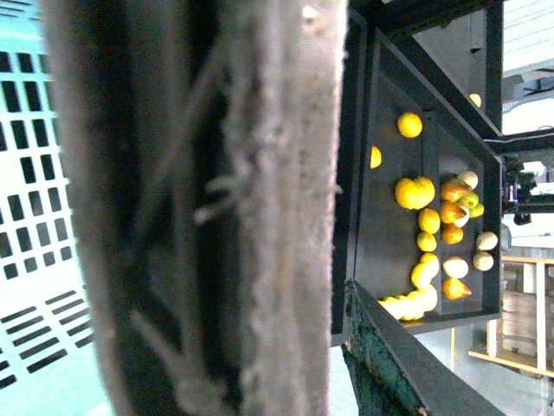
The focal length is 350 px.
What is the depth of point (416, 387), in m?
0.063
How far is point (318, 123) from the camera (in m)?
0.082
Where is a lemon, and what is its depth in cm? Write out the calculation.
Pixel: (429, 220)
Edge pixels: (418, 221), (440, 221)
Size in the image = 440 - 418 = 22 px
True size ≈ 6.3 cm
Depth = focal length · true size / size in the image = 350 · 6.3 / 22 = 100.2 cm
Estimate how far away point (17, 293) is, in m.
0.261
